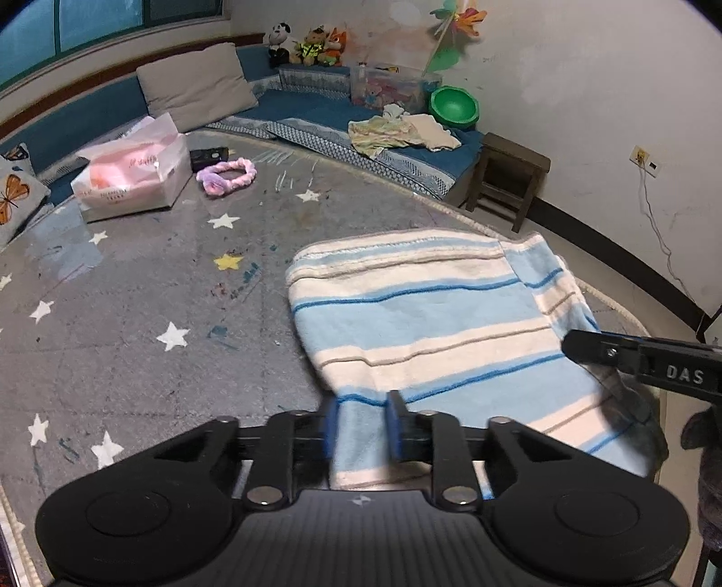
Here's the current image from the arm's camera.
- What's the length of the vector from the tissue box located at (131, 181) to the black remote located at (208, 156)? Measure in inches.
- 4.4 in
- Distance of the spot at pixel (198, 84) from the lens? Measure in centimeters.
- 126.2 cm
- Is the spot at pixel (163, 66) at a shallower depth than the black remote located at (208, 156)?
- No
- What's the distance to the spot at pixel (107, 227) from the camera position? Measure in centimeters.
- 26.7 cm
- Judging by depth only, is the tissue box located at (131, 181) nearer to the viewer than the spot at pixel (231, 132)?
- Yes
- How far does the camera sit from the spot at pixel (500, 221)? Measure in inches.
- 61.7 in
